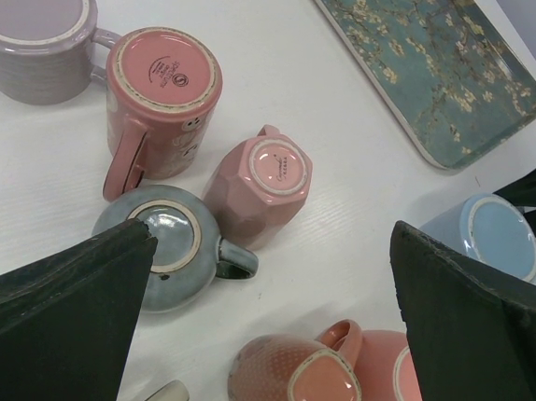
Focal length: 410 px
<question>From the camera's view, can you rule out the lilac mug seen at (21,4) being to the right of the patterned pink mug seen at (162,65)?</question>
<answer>yes</answer>
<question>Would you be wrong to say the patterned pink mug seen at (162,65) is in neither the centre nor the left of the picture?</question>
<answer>yes</answer>
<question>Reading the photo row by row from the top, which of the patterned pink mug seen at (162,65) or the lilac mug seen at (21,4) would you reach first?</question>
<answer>the lilac mug</answer>
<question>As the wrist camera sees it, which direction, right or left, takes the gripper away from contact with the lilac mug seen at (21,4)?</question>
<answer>right</answer>
